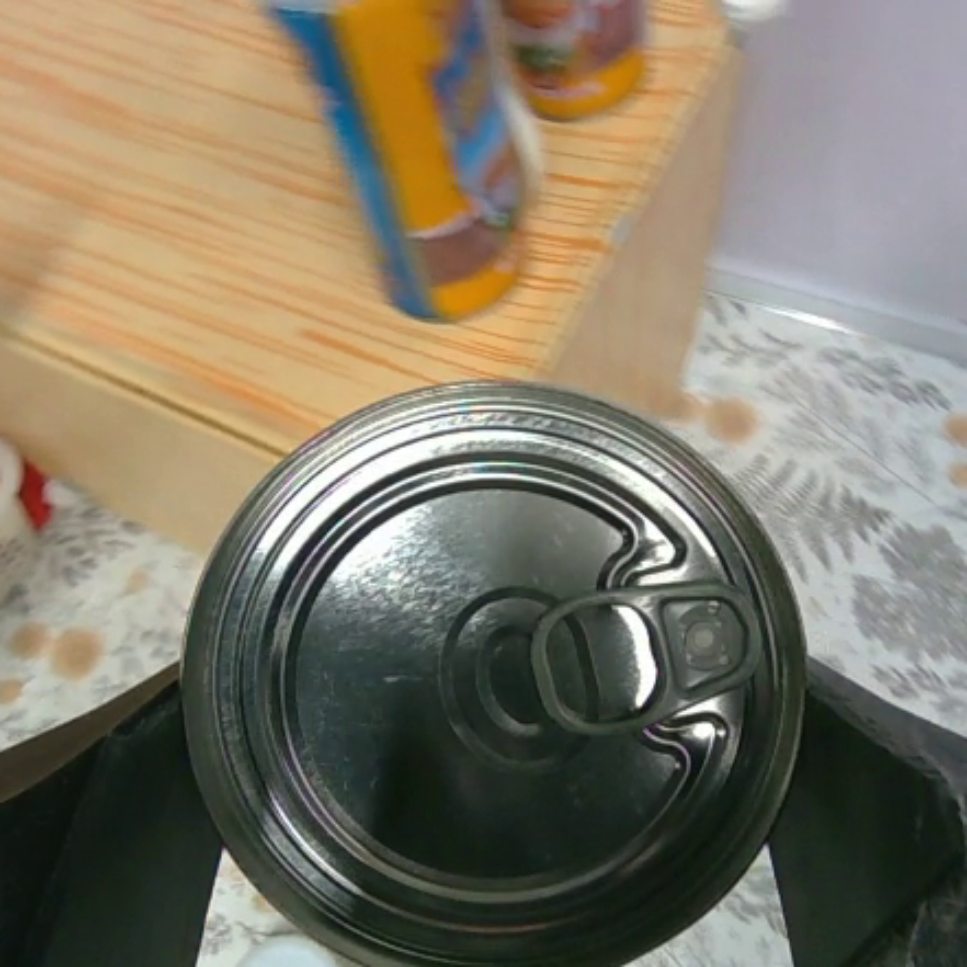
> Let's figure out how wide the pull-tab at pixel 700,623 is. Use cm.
Approximately 1.9 centimetres
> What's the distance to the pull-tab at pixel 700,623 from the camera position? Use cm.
Approximately 12.1 centimetres
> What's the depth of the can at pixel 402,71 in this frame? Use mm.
Approximately 249 millimetres
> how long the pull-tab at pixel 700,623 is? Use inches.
Approximately 1.2 inches
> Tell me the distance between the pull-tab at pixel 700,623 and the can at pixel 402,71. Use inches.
Approximately 8.0 inches
